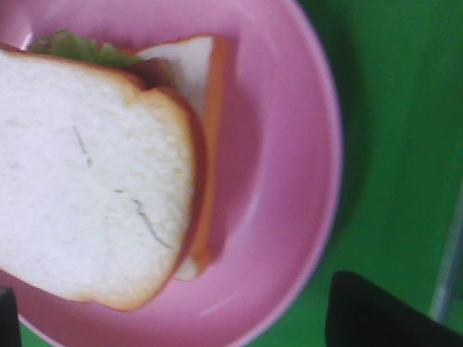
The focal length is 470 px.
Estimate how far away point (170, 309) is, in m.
0.242
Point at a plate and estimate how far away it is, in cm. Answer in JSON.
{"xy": [281, 147], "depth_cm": 20.9}
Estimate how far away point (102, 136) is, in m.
0.183
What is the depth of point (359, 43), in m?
0.192
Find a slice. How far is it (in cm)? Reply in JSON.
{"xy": [68, 185], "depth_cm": 19.1}
